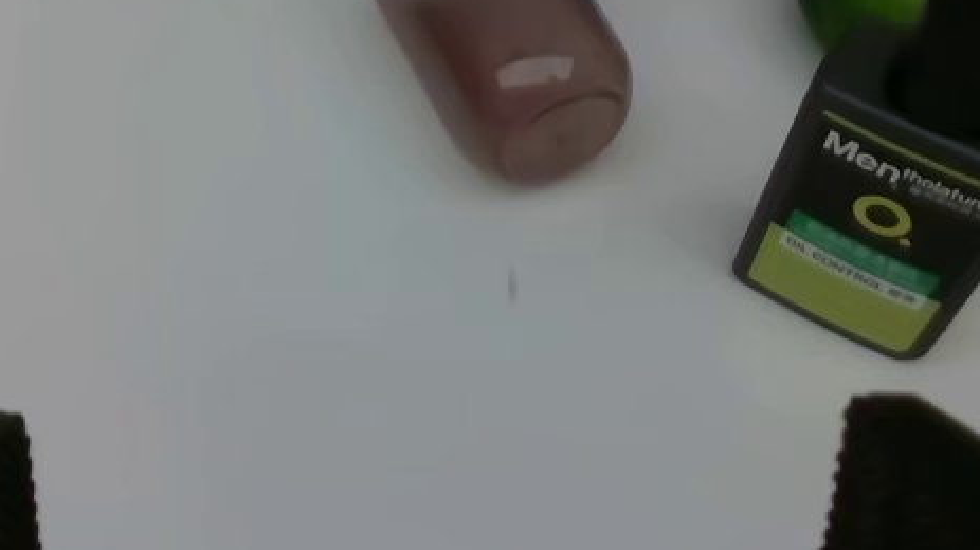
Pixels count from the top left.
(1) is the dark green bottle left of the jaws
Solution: No.
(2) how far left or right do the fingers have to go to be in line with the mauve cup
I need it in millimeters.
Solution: Right: 36 millimetres.
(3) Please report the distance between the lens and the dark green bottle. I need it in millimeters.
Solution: 330 millimetres.
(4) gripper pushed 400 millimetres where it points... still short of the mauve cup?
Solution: No.
